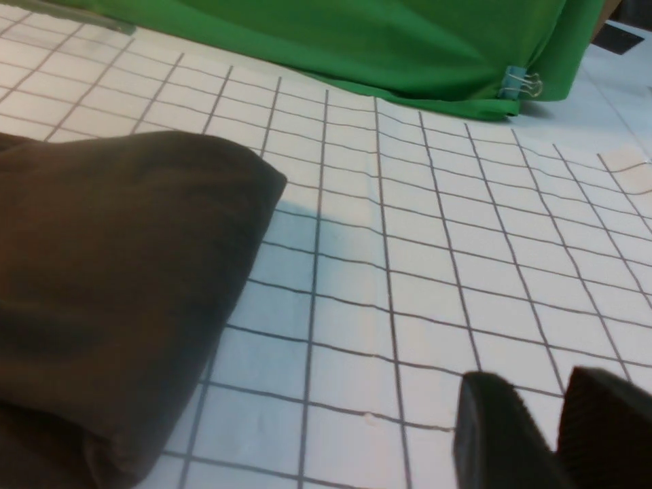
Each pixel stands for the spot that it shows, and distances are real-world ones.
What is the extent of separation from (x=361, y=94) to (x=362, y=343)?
364 mm

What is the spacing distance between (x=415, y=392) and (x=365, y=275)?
9.3cm

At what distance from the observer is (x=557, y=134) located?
0.677 m

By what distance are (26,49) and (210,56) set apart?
6.72 inches

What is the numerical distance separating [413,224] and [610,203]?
221 millimetres

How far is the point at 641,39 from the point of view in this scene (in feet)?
3.927

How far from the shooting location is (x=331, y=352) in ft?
1.075

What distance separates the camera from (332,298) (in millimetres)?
363

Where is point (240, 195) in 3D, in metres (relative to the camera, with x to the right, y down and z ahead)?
(-0.046, -0.027, 0.334)

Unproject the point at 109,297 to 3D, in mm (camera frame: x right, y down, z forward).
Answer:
(-91, 23, 259)

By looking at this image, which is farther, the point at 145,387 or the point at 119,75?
the point at 119,75

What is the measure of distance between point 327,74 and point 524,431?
0.596 m

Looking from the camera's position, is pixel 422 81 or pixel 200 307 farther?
pixel 422 81

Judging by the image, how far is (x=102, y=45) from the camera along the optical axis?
58.2 centimetres

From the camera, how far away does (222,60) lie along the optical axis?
2.040ft

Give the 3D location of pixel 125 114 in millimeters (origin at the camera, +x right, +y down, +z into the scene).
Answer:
(-159, -103, 489)

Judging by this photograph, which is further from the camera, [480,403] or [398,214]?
[398,214]

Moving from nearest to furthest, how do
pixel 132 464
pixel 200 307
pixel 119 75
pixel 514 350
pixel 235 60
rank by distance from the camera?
pixel 132 464, pixel 200 307, pixel 514 350, pixel 119 75, pixel 235 60

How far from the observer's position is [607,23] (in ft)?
4.089

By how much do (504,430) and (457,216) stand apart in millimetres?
399

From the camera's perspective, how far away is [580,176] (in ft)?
1.955

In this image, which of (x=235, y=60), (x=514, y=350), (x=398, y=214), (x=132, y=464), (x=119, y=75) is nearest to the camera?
(x=132, y=464)

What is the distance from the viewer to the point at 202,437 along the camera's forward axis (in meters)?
0.267
